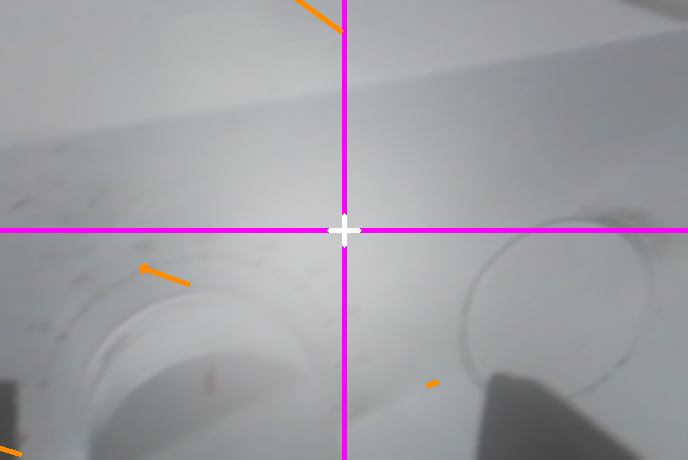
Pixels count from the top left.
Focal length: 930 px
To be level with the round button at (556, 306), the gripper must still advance 1.5 inches.
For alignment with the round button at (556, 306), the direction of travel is right.
